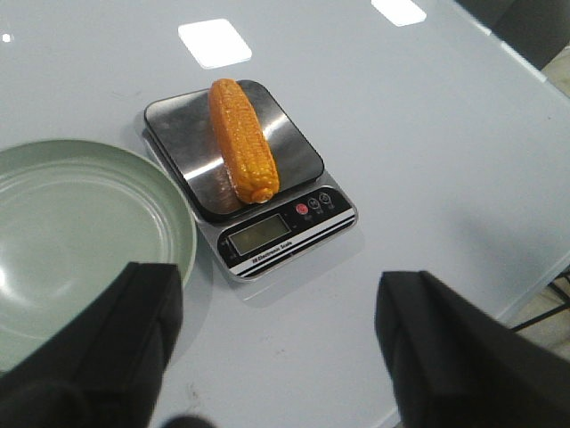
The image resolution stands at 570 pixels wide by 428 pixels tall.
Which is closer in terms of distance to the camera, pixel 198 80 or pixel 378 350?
pixel 378 350

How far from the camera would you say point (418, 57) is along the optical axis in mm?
672

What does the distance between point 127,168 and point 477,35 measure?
64.7cm

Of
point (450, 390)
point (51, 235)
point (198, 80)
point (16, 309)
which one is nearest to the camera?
point (450, 390)

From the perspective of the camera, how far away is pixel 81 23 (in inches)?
20.78

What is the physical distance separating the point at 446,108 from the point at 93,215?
47.7 centimetres

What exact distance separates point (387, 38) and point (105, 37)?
1.337 ft

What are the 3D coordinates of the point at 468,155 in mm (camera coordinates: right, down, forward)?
(234, -49, 563)

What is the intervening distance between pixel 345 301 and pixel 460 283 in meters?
0.131

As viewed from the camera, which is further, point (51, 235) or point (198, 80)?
point (198, 80)

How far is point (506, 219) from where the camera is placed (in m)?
0.512

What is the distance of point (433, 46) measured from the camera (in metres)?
0.701

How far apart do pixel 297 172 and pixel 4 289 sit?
10.03 inches

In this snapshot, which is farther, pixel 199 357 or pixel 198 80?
pixel 198 80

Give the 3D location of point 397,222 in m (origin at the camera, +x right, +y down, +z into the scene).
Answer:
(0.120, 0.030, 0.468)

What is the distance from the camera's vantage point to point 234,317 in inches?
14.24

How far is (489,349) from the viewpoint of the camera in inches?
2.98

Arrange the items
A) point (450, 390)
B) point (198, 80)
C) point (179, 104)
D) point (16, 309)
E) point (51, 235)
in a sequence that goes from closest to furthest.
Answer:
1. point (450, 390)
2. point (16, 309)
3. point (51, 235)
4. point (179, 104)
5. point (198, 80)

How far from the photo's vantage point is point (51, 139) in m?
0.380

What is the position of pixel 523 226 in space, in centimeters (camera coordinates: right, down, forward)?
(27.6, 3.8, 51.2)

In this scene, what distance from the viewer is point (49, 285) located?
1.095 ft

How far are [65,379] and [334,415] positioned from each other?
31.1cm

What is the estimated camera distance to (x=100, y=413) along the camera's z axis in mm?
70
